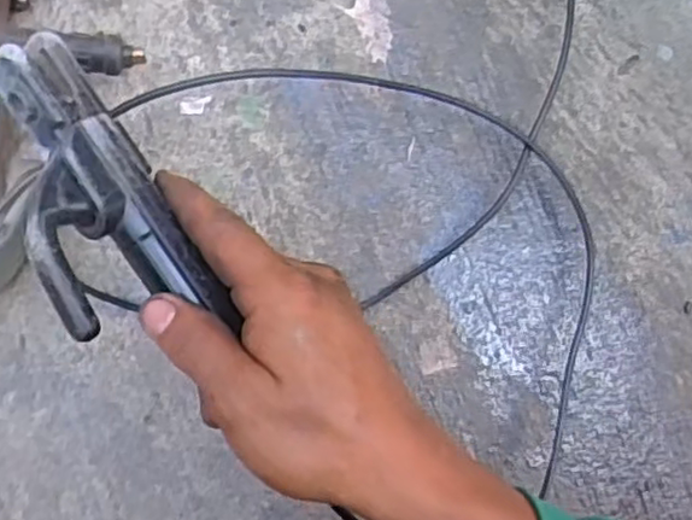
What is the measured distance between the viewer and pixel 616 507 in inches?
20.28

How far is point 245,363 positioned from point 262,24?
1.047ft

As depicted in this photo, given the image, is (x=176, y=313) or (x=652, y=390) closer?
(x=176, y=313)

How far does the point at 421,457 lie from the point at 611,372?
0.269m

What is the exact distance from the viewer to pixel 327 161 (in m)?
0.530

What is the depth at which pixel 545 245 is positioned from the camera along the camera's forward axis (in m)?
0.525

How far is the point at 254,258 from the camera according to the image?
0.988 ft

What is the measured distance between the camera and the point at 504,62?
0.539 meters

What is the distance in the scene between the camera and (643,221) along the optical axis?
530 mm

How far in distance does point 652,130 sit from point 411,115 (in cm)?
17.8

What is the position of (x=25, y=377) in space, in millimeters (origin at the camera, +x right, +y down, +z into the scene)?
(-204, 75, 519)

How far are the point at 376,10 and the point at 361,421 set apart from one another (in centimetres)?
34.7

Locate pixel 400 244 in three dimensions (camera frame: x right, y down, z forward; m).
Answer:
(0.038, -0.011, 0.525)

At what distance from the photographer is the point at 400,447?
29.6 centimetres

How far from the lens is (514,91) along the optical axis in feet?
1.764

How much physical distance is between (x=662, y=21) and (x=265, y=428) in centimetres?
44.1

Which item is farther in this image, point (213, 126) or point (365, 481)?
point (213, 126)

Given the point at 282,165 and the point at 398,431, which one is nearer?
the point at 398,431

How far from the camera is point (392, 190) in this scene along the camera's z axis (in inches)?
20.83

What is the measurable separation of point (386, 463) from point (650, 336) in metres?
0.305

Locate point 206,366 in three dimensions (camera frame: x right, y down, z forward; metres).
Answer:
(-0.052, 0.040, 0.297)
